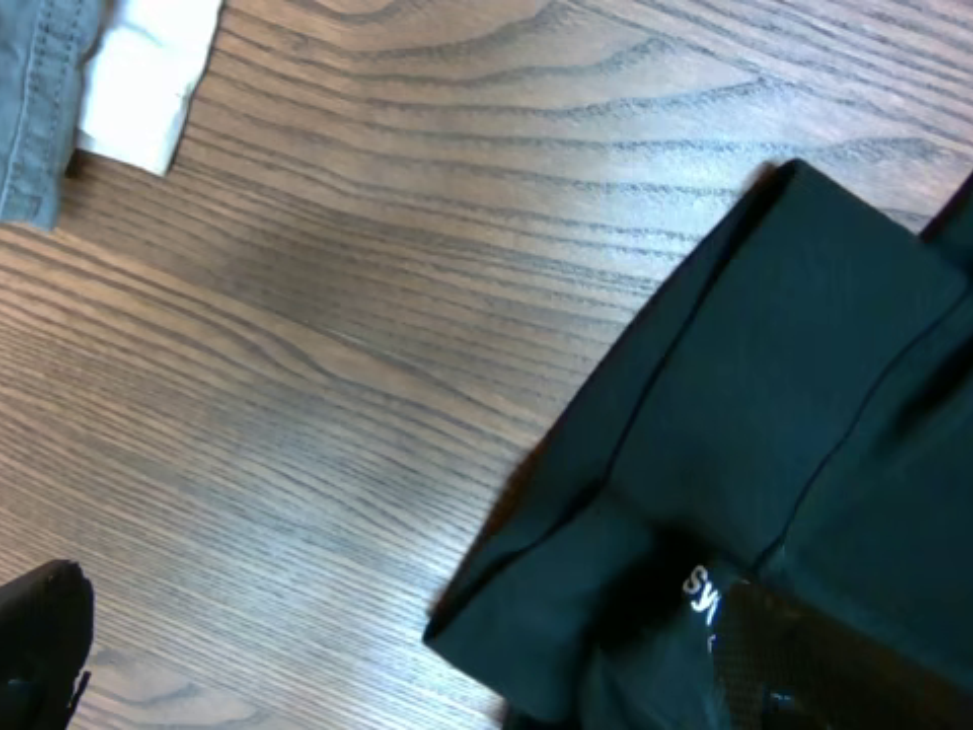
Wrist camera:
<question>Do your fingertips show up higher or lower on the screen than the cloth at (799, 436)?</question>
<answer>lower</answer>
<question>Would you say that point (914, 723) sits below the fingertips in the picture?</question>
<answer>yes</answer>
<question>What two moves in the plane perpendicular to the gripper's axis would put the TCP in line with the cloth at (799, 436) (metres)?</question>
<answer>right by 0.125 metres, then down by 0.039 metres</answer>
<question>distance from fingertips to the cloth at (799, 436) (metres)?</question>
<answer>0.169 metres</answer>
